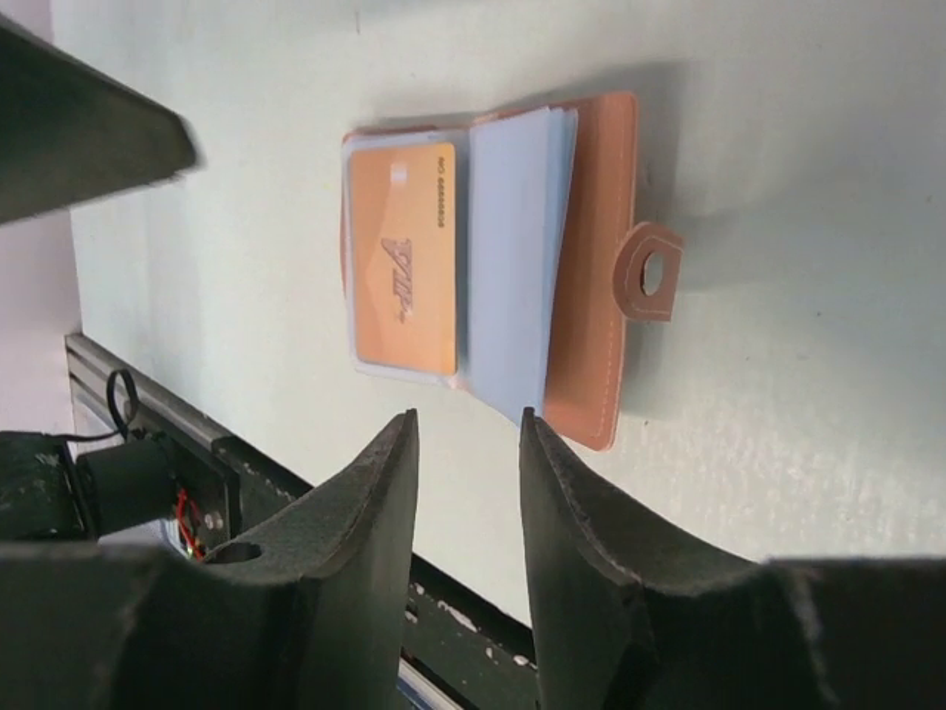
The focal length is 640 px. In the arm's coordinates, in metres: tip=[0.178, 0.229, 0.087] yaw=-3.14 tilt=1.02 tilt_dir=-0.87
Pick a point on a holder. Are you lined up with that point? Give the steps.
Holder: at (596, 252)
Going straight down, the gripper lands at: (614, 385)
Gap right in the picture: about -0.006 m
Gap up in the picture: about 0.039 m
Picture right, in the arm's axes = (cos(yaw), sin(yaw)) = (cos(-3.14), sin(-3.14)) = (-1.000, -0.002)
Picture up, in the arm's axes = (-sin(yaw), cos(yaw)) = (0.002, -1.000)
Move = gap right * picture right + gap up * picture up = -0.006 * (-1.000, -0.002) + 0.039 * (0.002, -1.000) = (0.006, -0.039) m
Target = tip + move = (0.178, 0.229) + (0.006, -0.039) = (0.184, 0.190) m
Length of the move = sqrt(0.006^2 + (-0.039)^2) = 0.039 m
Lined up (within 0.02 m)? 0.039 >= 0.02, so no
